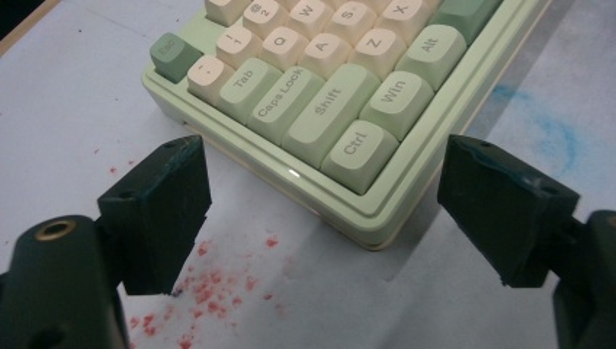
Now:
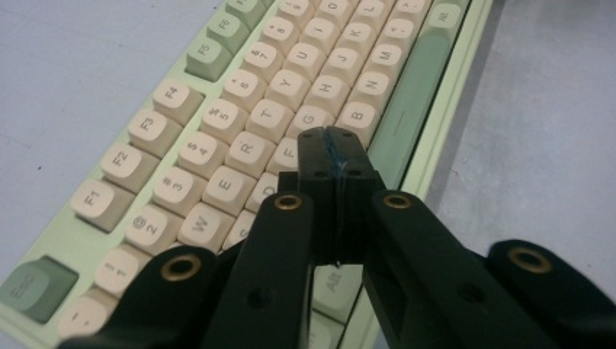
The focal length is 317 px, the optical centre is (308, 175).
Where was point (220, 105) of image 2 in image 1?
out of view
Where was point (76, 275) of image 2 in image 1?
[200, 52]
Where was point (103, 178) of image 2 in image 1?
out of view
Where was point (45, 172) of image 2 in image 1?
[181, 22]
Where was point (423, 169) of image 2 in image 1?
out of view
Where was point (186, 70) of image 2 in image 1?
out of view
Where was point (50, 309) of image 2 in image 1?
[182, 70]
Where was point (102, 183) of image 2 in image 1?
out of view
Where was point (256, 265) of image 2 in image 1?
on the gripper
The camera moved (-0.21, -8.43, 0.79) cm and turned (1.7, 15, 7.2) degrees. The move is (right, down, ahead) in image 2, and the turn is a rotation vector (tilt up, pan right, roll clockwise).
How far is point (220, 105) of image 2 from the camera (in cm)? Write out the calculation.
Match in image 1: out of view, so can't triangulate
Estimated depth ≈ 14.4 cm
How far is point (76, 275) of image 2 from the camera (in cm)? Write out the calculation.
Match in image 1: (200, 52)
Lens distortion: small
Without the rotation = (200, 52) rotated by (-1.7, -15, -7.2) degrees = (81, 68)
Parallax in y = 68 - 275 = -207 px
Pixels from centre = 68 - 175 = -107 px
Depth = (focal length * move down - pixels from centre * move ahead) / parallax = (317 * (-8.43) - (-107) * 0.79) / (-207) = (-2672.31 - (-84.53)) / (-207) = -2587.78 / (-207) = 12.5 cm
